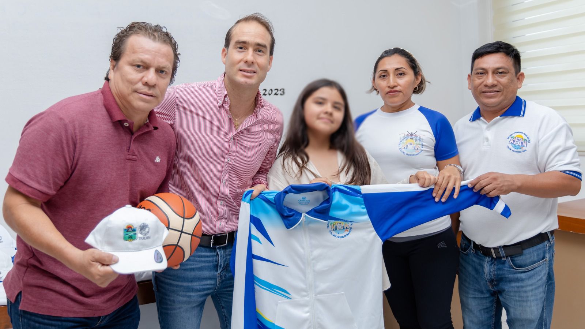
Question: Please report the distance between the lens and the white baseball cap located at (131, 240).
Answer: 1.59 m.

Question: Need the camera-distance difference: the man in red striped shirt located at (218, 167) minus the basketball located at (175, 225).
Answer: 0.28 m.

Question: What distance is the point at (234, 122) from the camera at?
Answer: 2.14 m.

Question: Any idea how far the basketball located at (175, 225) is from the blue jeans located at (53, 322)?
Answer: 0.48 m.

Question: depth from camera for the point at (40, 82)
Answer: 2.77 m.

Question: what depth is the point at (249, 44) at
Answer: 1.99 m.

Question: Let me know whether the blue jeans located at (53, 322) is farther from the camera than 0.7 m.
Answer: Yes.

Question: How much is the distance from the man in red striped shirt located at (218, 167) to the point at (234, 122)?
Answer: 0.19 m.

